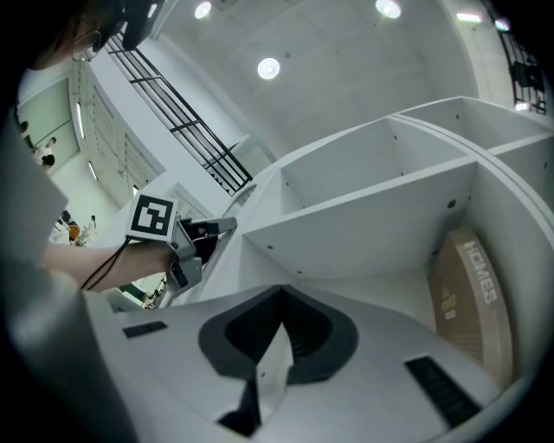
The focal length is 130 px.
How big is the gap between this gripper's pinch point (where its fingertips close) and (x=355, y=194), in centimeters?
13.8

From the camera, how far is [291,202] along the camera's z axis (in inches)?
18.53

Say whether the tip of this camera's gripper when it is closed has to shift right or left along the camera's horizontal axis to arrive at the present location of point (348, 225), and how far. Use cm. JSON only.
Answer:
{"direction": "right", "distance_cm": 10.5}

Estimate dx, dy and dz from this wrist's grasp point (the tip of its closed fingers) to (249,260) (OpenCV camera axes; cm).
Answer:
(-5.9, 3.1, 15.6)

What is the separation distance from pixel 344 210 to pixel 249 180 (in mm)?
2722

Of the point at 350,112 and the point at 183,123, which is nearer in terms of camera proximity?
the point at 183,123

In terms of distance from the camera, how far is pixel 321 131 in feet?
12.590

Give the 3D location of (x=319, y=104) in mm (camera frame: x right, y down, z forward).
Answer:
(1203, -3627, 3186)

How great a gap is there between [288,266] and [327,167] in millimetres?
351

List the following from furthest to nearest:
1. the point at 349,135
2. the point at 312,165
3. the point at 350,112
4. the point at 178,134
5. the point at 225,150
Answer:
the point at 350,112 > the point at 225,150 > the point at 178,134 > the point at 312,165 > the point at 349,135

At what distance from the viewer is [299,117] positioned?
3.652m

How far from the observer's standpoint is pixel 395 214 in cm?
14.0

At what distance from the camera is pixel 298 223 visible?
204mm

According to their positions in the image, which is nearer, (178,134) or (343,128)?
(178,134)

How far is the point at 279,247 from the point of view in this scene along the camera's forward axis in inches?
10.59

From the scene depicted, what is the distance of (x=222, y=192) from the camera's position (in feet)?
6.040

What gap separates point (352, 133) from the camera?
1.056 feet

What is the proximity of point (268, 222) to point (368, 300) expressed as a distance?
28.0 cm

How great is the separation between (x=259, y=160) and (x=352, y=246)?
177.33 inches

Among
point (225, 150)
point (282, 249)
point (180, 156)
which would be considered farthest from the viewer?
point (225, 150)

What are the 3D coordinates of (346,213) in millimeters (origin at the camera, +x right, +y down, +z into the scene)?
(87, -10, 163)

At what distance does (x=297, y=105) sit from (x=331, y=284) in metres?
4.923

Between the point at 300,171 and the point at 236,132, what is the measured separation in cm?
361.5

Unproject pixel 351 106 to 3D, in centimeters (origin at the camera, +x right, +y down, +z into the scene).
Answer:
(216.7, -349.5, 295.8)

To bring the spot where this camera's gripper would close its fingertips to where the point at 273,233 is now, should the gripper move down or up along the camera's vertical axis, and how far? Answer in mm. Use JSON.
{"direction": "up", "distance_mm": 30}

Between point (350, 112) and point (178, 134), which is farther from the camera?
point (350, 112)

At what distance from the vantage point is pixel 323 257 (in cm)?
25.6
